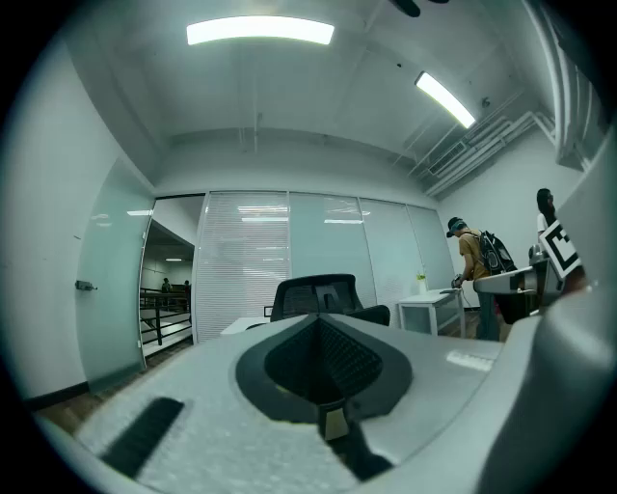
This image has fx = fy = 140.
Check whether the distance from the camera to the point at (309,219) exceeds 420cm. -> No.
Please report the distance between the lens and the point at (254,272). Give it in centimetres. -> 155.1cm.
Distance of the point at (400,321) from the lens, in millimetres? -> 1700mm.
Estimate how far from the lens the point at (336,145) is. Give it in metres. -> 2.364m.
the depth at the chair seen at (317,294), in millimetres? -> 413mm.
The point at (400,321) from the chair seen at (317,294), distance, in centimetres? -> 200.3cm.
